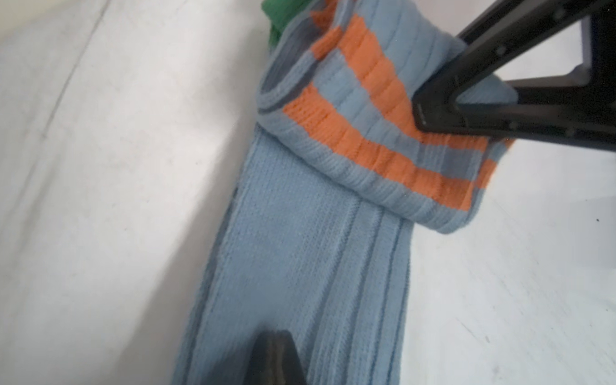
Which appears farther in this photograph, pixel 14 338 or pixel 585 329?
pixel 585 329

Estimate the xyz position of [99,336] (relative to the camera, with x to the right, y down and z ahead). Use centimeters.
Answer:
(-5.7, 3.7, 8.0)

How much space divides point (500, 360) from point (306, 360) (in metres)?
0.108

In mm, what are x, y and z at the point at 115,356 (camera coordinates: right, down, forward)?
(-53, 42, 81)

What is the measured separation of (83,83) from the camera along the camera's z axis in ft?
0.285

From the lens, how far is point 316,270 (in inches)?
4.40

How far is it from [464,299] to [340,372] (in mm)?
79

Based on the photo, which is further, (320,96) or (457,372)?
(457,372)

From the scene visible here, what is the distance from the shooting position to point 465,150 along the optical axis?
0.122 m

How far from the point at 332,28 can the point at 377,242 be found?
0.249ft

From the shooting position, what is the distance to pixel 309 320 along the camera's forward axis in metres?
0.108

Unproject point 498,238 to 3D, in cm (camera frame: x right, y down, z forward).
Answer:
(10.1, 2.3, 17.8)

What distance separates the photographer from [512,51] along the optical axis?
0.333 ft

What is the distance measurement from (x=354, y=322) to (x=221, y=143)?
0.252 feet

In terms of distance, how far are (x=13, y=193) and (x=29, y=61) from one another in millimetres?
38

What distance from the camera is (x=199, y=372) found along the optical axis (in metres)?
0.085

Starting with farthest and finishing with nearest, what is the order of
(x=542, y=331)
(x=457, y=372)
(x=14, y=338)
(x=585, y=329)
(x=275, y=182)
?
(x=585, y=329), (x=542, y=331), (x=457, y=372), (x=275, y=182), (x=14, y=338)

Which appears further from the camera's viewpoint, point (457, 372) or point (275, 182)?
point (457, 372)

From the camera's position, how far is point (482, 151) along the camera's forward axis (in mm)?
122

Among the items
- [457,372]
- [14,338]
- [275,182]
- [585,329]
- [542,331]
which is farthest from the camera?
[585,329]

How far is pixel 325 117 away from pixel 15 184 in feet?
0.296

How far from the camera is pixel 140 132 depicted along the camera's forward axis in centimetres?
9.3

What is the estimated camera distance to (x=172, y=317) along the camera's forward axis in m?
0.090
